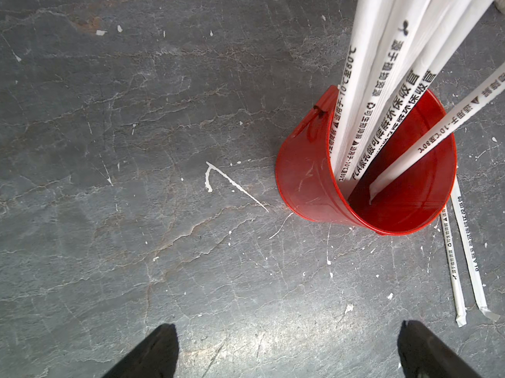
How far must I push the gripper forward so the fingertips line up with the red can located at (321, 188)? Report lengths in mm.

89 mm

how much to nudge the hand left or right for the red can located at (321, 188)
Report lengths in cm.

right 2.0 cm

